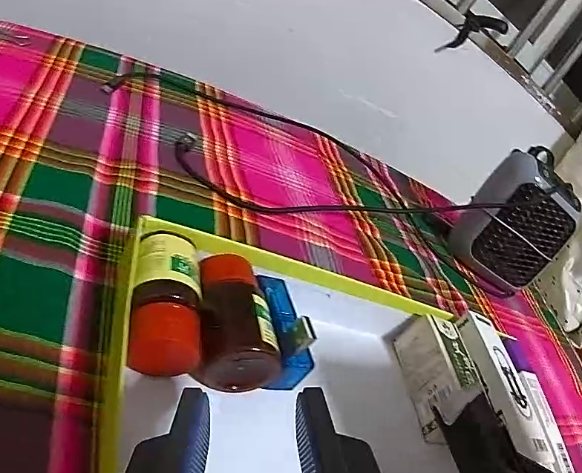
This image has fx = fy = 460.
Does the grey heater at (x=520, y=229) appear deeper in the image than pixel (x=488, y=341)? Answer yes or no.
yes
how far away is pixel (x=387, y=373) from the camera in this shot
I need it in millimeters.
Around 249 millimeters.
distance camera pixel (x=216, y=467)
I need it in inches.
The depth is 6.1 inches.
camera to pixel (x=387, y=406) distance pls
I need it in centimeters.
The depth is 22.9 centimeters.
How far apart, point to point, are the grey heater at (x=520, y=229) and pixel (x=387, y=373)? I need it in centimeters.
Approximately 25.1 centimeters.
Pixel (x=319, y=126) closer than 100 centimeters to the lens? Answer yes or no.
yes
